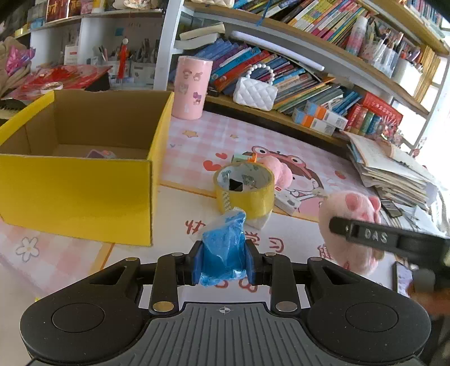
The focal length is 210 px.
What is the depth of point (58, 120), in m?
0.287
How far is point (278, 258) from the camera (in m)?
0.096
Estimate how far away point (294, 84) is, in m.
0.597
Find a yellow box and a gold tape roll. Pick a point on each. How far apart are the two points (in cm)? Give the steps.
Yellow box: at (53, 189), depth ≈ 15.3 cm
Gold tape roll: at (256, 201), depth ≈ 26.5 cm
Offset in the image plane ≈ 20.6 cm
Depth offset = 26.5 - 15.3 = 11.2 cm
Distance = √(offset in the image plane² + depth offset²) = √(20.6² + 11.2²) = 23.4 cm
